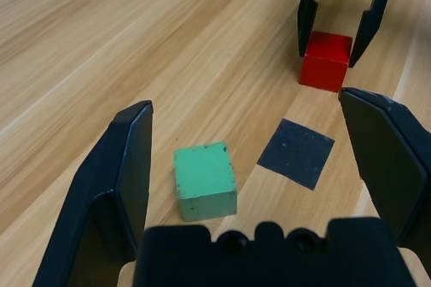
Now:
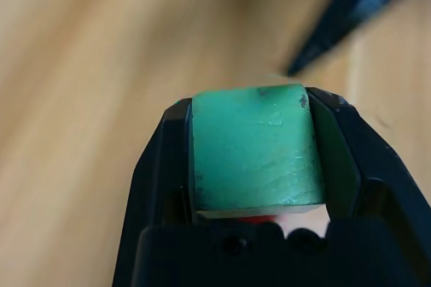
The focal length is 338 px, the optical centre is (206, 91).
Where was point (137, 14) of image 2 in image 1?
[242, 33]
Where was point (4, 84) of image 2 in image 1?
[146, 58]
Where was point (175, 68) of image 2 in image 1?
[264, 68]
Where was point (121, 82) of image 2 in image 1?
[224, 70]
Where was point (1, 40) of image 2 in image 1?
[147, 33]
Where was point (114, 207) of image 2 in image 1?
[209, 141]
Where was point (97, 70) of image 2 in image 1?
[209, 60]
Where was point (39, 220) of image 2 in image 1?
[157, 138]
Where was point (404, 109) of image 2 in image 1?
out of view
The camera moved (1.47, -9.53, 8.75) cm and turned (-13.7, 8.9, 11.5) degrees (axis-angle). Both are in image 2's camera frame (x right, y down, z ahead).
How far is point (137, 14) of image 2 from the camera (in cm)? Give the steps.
In image 1: (242, 33)
Lens distortion: small
Corrected for the turn = (242, 33) rotated by (13.7, -8.9, -11.5) degrees = (168, -56)
Shift in y = -56 - 14 = -70 px
Pixels from centre = -56 - 91 = -147 px
Depth = (focal length × move down - pixels from centre × move ahead) / shift = (338 × (-9.53) - (-147) × 8.75) / (-70) = (-3221.14 - (-1286.25)) / (-70) = -1934.89 / (-70) = 27.6 cm
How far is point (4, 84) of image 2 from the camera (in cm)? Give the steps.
In image 1: (146, 58)
Lens distortion: small
Corrected for the turn = (146, 58) rotated by (13.7, -8.9, -11.5) degrees = (71, -10)
Shift in y = -10 - 84 = -94 px
Pixels from centre = -10 - 91 = -101 px
Depth = (focal length × move down - pixels from centre × move ahead) / shift = (338 × (-9.53) - (-101) × 8.75) / (-94) = (-3221.14 - (-883.75)) / (-94) = -2337.39 / (-94) = 24.9 cm
